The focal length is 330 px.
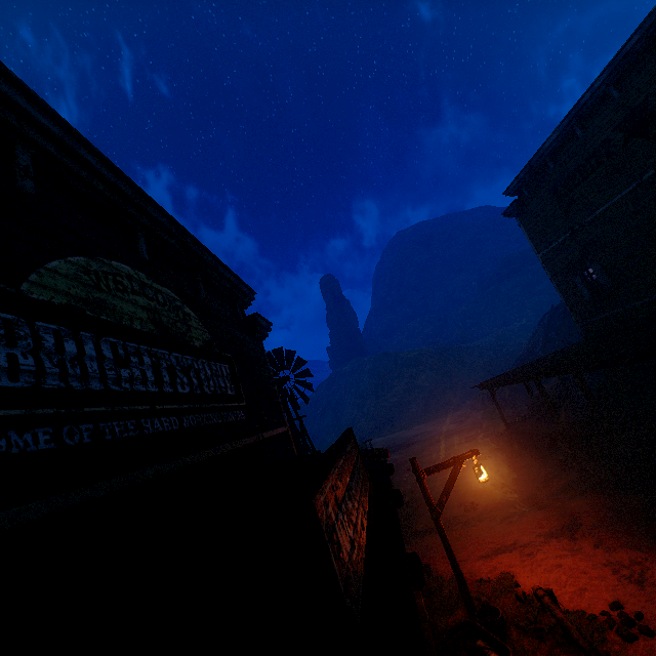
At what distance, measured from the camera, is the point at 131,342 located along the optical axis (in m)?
3.95

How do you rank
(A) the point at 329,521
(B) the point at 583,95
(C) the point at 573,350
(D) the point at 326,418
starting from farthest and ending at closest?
(D) the point at 326,418, (C) the point at 573,350, (B) the point at 583,95, (A) the point at 329,521

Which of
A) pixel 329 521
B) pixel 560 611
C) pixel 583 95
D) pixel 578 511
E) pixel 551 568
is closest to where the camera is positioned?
pixel 329 521

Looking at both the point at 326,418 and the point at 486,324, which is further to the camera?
the point at 486,324

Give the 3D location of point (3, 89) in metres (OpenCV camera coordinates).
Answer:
(-2.99, -2.19, 3.02)

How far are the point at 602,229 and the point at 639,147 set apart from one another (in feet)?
10.3

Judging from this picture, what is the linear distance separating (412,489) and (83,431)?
17.5 metres

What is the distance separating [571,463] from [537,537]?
5671 millimetres

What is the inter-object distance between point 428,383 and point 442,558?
41407 millimetres

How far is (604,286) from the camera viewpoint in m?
14.3

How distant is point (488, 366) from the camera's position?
162ft

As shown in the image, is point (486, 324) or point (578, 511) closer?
point (578, 511)

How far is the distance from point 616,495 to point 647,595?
14.7 ft

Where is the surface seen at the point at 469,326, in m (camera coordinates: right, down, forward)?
(34.46, -0.37, 79.62)

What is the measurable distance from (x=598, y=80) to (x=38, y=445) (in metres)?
18.1

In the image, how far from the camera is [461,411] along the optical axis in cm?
3872

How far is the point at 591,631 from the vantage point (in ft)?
18.7

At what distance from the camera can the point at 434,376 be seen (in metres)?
50.0

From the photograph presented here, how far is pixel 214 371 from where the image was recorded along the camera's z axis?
5.86 metres

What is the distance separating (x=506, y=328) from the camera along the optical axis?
217 feet

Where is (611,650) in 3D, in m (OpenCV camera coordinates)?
(4.61, 5.24, 5.33)

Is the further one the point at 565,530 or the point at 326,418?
the point at 326,418

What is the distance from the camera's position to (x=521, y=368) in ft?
57.1
